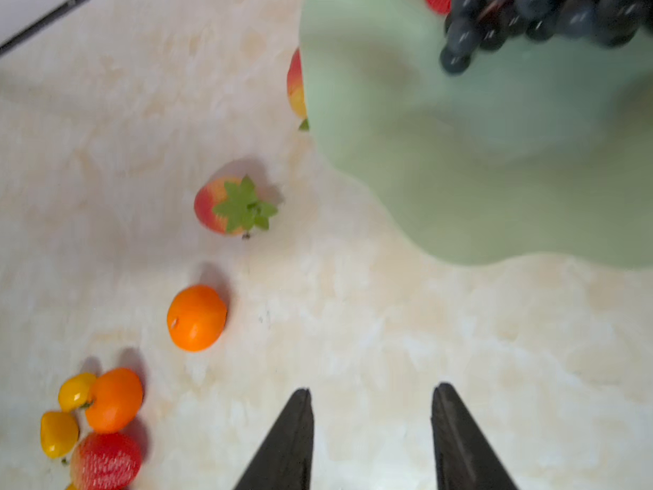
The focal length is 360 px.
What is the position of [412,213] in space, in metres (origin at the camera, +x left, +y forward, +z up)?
(-0.038, 0.153, 0.014)

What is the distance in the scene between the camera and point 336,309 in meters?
0.241

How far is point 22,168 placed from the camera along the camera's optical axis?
1.576 ft

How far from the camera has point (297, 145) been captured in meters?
0.263

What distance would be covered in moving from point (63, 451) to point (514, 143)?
0.430m

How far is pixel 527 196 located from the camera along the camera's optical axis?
0.150 metres

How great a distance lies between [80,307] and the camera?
0.392 meters

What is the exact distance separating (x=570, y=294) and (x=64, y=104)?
533 millimetres

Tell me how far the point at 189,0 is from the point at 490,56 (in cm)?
29.4

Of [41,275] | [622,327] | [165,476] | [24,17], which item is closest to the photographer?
[622,327]

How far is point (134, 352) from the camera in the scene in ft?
1.130

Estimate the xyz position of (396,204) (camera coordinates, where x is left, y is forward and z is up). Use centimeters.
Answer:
(-3.1, 15.3, 1.7)

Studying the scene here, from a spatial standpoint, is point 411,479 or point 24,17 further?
point 24,17

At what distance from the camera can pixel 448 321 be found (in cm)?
20.2

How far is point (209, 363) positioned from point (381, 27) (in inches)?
10.00

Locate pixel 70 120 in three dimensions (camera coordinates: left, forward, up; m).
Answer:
(0.285, 0.432, 0.135)

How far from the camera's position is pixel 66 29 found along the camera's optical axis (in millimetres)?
456

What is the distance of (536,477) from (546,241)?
12.1 centimetres

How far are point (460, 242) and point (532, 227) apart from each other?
28 millimetres

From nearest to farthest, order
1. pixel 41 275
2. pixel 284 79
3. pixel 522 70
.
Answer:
pixel 522 70 < pixel 284 79 < pixel 41 275

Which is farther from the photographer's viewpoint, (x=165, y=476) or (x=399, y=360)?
(x=165, y=476)

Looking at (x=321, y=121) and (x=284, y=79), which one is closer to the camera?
(x=321, y=121)

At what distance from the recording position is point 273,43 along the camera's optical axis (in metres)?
0.280
